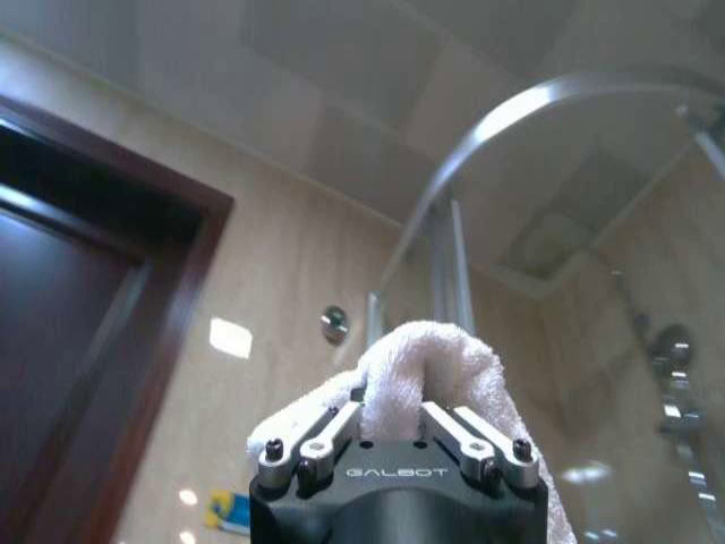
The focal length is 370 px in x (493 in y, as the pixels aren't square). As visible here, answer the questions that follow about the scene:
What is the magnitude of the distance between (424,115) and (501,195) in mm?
366

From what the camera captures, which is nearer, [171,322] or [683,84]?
[683,84]

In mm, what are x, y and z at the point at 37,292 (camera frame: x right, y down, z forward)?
(-832, 24, 921)

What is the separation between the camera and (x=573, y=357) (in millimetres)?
1441

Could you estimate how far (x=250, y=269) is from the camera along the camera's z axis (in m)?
1.116

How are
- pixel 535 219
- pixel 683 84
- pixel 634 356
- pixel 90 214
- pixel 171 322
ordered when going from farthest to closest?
1. pixel 535 219
2. pixel 634 356
3. pixel 90 214
4. pixel 171 322
5. pixel 683 84

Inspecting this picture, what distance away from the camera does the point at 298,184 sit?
138.0 cm

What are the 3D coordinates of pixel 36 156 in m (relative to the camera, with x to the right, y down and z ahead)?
(-0.922, -0.256, 1.018)

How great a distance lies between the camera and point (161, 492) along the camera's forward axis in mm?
770

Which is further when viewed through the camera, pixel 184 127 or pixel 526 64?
pixel 184 127

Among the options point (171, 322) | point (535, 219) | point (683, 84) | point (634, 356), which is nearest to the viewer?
point (683, 84)

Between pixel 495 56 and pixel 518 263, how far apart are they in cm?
62.5

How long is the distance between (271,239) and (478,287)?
2.759 feet

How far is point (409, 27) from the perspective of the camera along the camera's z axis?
109.3 centimetres

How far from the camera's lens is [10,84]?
1.085 m

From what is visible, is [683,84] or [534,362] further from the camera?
[534,362]

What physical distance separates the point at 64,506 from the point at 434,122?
48.15 inches

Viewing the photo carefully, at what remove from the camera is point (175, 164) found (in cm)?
118.8

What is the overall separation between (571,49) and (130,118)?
137.3cm

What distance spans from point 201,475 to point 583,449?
123.0 centimetres

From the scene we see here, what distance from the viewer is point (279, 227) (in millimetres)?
1241

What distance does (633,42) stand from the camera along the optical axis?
103.5cm

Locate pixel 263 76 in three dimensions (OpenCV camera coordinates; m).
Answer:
(-0.347, -0.498, 1.205)
